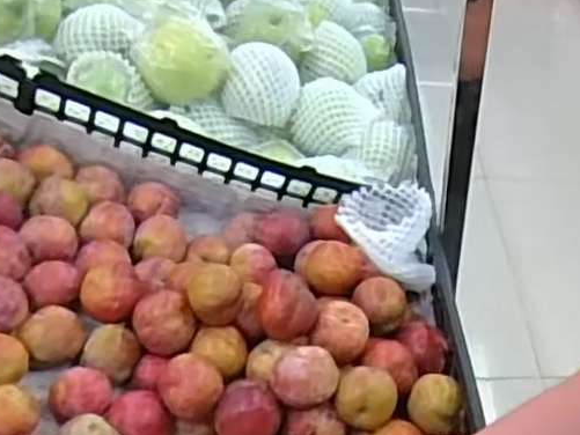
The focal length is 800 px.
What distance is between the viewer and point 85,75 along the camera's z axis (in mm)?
813

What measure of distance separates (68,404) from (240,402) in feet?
0.373

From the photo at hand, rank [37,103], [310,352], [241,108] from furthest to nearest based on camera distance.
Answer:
[241,108] > [37,103] > [310,352]

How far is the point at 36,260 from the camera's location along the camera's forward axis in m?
0.651

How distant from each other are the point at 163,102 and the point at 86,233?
202 millimetres

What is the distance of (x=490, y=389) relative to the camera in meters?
1.804

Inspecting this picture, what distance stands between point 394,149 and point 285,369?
1.202 feet

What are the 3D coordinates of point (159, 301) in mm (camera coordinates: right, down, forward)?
(-93, 62, 608)

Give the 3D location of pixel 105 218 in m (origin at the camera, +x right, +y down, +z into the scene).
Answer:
(-0.151, 0.001, 0.702)

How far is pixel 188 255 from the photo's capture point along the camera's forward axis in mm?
710

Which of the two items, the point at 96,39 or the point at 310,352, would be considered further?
the point at 96,39

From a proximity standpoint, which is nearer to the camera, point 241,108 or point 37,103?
point 37,103

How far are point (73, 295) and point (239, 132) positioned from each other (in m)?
0.303

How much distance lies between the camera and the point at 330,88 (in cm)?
88.5

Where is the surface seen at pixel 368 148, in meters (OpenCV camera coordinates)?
(0.087, -0.074, 0.867)

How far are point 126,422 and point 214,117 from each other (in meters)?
0.378

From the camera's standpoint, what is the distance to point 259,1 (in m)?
0.954

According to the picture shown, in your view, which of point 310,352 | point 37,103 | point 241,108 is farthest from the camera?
point 241,108

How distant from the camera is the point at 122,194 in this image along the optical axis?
0.736 meters

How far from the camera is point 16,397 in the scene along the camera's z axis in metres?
0.534

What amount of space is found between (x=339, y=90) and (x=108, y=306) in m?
0.384

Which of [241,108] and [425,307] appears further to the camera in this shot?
[241,108]

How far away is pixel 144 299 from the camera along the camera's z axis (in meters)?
0.617
